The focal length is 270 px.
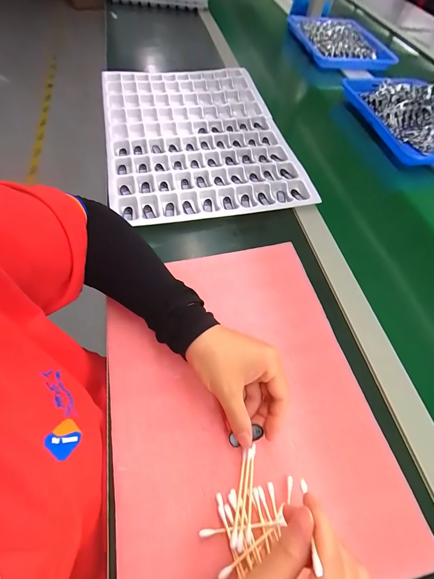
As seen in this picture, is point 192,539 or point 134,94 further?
point 134,94

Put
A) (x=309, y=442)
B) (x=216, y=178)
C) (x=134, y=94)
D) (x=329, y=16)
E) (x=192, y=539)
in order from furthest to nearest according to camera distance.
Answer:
(x=329, y=16)
(x=134, y=94)
(x=216, y=178)
(x=309, y=442)
(x=192, y=539)

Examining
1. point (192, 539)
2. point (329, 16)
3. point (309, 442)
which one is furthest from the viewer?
point (329, 16)

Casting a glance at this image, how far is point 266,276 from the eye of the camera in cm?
35.1

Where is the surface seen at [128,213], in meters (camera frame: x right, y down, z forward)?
(-0.139, -0.119, 0.419)

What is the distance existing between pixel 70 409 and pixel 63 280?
0.123m

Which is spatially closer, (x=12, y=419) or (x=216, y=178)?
(x=12, y=419)

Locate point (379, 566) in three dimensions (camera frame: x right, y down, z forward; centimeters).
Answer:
(12.9, 21.9, 21.1)

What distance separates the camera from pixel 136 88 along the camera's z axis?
0.595 m

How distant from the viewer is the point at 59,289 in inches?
10.50

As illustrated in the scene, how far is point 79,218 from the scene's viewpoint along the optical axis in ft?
0.916

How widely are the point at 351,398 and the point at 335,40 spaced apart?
1.021 metres

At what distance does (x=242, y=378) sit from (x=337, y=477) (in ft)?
0.435

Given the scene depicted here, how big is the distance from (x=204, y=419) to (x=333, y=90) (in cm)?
93.6

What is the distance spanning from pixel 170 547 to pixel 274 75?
1.391 metres

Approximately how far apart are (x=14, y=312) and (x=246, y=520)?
0.248 meters

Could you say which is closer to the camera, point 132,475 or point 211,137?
point 132,475

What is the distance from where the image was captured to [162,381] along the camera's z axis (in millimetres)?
282

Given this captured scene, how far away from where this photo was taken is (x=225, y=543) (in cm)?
21.5

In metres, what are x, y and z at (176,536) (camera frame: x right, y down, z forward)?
(-0.033, 0.201, 0.218)

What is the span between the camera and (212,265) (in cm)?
36.2

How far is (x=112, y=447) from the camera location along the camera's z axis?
244 mm

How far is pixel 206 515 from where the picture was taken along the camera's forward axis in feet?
0.739
